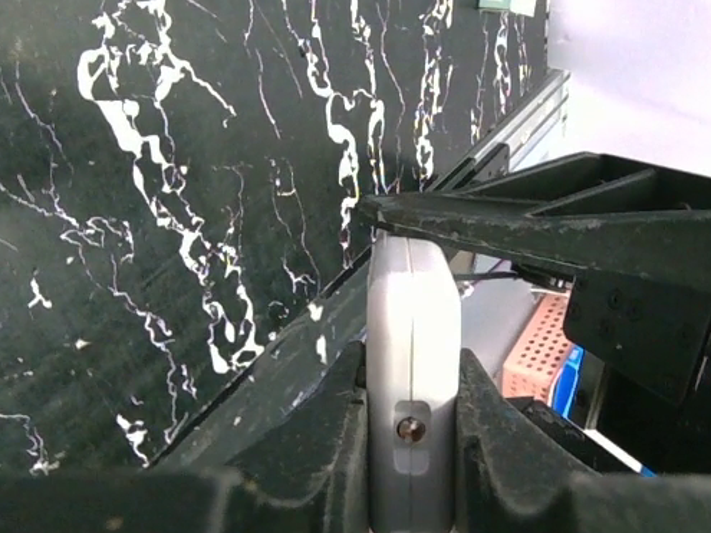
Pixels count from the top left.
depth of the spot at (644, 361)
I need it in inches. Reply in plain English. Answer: The depth of the spot at (644, 361) is 6.6 inches.
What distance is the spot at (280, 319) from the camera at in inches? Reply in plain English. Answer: The spot at (280, 319) has a depth from the camera of 16.9 inches.
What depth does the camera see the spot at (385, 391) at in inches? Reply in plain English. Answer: Along the camera's viewing axis, the spot at (385, 391) is 4.2 inches out.
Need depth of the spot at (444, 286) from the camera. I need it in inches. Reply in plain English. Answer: From the lens, the spot at (444, 286) is about 4.3 inches away.
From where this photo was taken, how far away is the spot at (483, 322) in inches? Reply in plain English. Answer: The picture puts the spot at (483, 322) at a depth of 30.9 inches.
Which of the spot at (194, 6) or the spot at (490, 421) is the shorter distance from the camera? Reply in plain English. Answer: Between the spot at (490, 421) and the spot at (194, 6), the nearer to the camera turns out to be the spot at (490, 421).
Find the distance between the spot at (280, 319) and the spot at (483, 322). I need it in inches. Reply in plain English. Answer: The direct distance between the spot at (280, 319) and the spot at (483, 322) works out to 16.4 inches.
